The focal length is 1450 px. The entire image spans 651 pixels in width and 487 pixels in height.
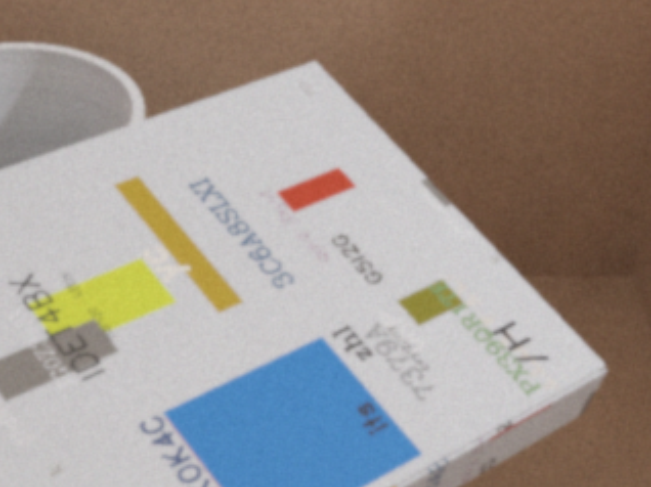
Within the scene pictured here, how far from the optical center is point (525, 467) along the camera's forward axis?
0.45 m

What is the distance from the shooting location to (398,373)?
0.33m

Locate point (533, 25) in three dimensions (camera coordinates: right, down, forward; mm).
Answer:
(66, -69, 462)

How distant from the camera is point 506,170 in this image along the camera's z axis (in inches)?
19.55

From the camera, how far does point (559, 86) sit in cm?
47.7

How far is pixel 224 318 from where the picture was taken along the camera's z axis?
33.0 centimetres

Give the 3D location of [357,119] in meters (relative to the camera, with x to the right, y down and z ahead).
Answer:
(0.008, -0.033, 0.384)

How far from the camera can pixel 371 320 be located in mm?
338

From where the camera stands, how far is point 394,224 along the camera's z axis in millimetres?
361

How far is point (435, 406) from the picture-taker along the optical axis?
32.5cm
